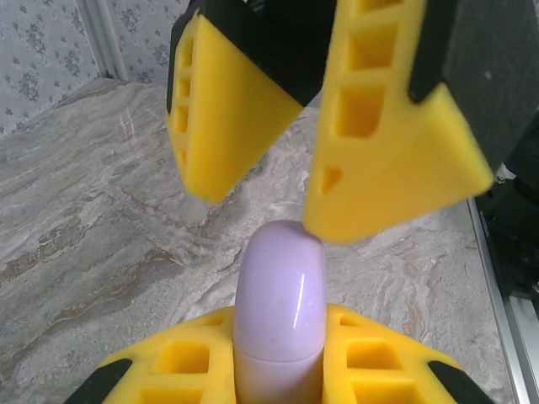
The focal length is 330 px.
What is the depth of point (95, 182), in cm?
45.5
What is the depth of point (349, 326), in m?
0.08
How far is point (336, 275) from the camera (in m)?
0.35
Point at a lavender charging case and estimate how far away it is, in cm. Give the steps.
Pixel: (280, 295)
Edges: (234, 311), (325, 311)
Apparent size = 325 − 234 = 91 px
Actual size ≈ 1.9 cm
Distance = focal length × actual size / apparent size = 330 × 1.9 / 91 = 6.9 cm
